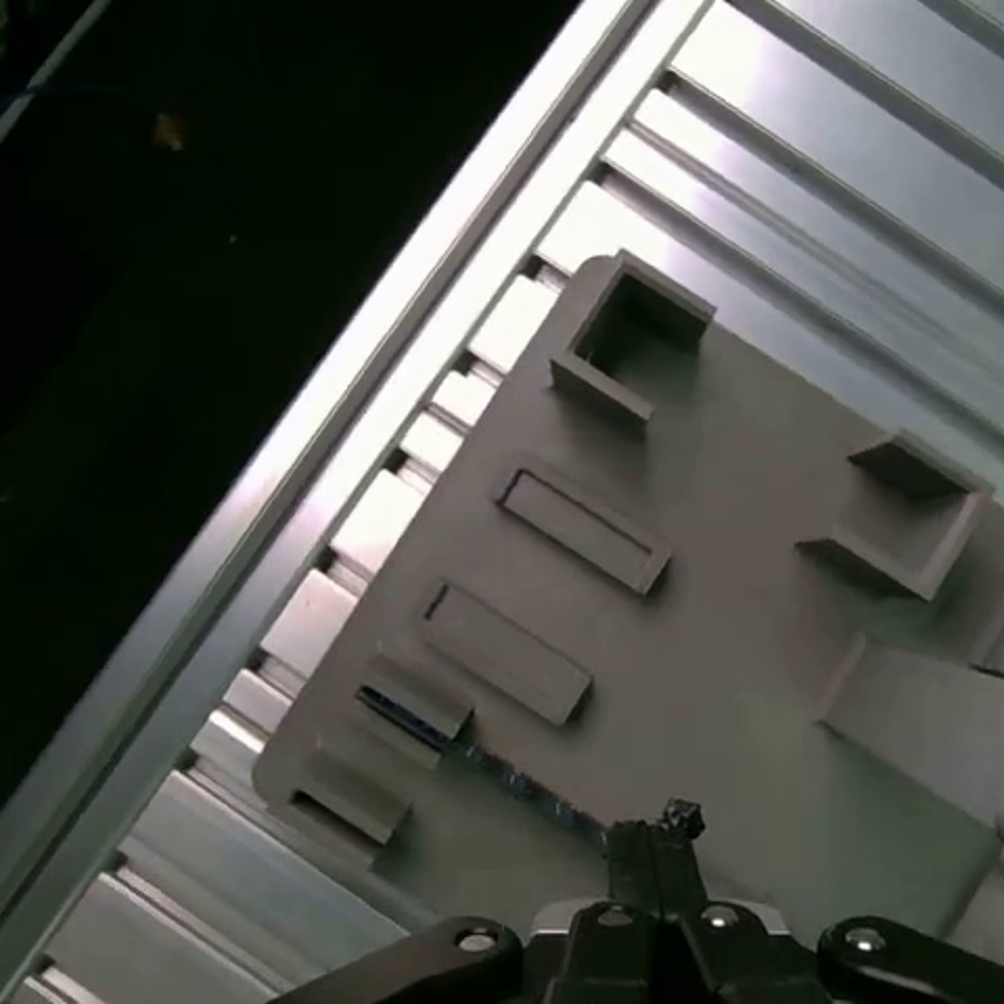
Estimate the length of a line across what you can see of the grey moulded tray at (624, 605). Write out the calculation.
Actual span ≈ 21.8 cm
Opposite edges: (419, 511), (985, 873)
Span in the image = sqrt((985 - 419)^2 + (873 - 511)^2) = 672 px
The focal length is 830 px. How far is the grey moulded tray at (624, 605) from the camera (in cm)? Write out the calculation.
Depth = focal length * actual span / span in the image = 830 * 21.8 / 672 = 26.9 cm
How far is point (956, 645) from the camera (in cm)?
26.8
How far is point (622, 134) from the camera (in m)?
0.28
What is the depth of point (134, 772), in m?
0.27
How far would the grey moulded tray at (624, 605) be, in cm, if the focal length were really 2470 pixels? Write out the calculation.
Depth = focal length * actual span / span in the image = 2470 * 21.8 / 672 = 80.1 cm
